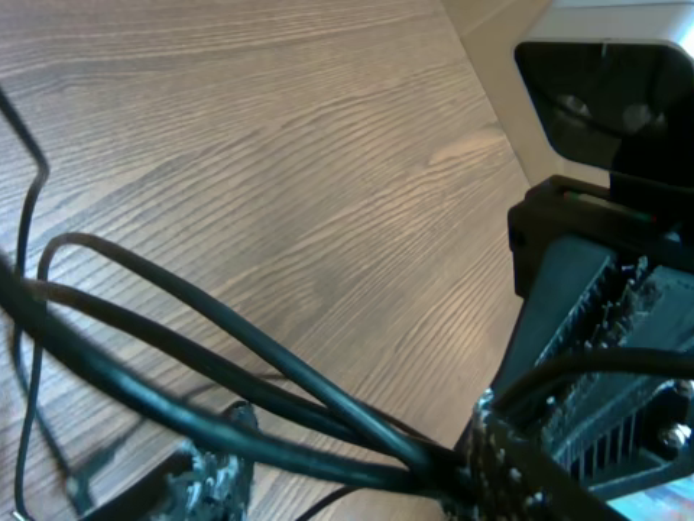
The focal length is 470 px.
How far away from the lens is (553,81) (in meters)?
0.108

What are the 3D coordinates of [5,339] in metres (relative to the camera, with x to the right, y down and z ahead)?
(-0.231, 0.053, 0.326)

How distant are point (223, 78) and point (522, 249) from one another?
42.2cm

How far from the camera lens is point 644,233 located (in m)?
0.126

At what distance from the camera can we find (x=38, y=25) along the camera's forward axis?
38.8 cm

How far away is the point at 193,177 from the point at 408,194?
294mm

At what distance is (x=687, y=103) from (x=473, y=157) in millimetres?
698

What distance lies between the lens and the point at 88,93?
0.400 metres

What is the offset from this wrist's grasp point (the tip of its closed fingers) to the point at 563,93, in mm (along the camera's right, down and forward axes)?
(48, -74, 14)

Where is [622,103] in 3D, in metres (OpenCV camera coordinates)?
(0.060, -0.034, 0.100)

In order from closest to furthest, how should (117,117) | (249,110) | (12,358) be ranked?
1. (12,358)
2. (117,117)
3. (249,110)

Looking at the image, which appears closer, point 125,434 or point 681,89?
point 681,89

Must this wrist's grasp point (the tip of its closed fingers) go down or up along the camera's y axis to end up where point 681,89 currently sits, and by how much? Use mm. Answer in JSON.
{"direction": "up", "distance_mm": 67}

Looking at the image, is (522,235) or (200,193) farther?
(200,193)

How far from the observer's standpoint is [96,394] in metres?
0.351

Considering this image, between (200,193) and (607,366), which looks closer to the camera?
(607,366)

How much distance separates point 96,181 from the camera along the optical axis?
38.7 cm

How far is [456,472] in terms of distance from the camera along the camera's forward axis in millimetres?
107

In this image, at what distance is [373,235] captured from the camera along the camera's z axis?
0.570 metres

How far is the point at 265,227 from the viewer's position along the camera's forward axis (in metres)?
0.477

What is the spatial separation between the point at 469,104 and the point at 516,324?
73.5 cm

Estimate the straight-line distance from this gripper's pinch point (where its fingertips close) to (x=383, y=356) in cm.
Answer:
44.8

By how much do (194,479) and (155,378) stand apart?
348 millimetres

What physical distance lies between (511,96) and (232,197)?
1.920 feet

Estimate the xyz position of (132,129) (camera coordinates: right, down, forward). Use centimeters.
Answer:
(-18.7, -11.4, 41.6)

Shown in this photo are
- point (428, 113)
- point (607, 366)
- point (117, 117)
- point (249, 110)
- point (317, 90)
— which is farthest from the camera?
point (428, 113)

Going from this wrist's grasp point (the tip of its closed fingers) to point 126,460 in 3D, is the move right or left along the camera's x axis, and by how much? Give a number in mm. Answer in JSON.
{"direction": "left", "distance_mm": 167}
